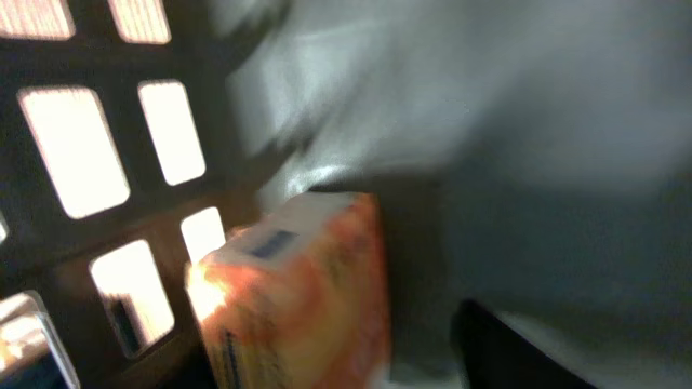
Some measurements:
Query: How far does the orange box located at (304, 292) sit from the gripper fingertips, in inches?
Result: 1.2
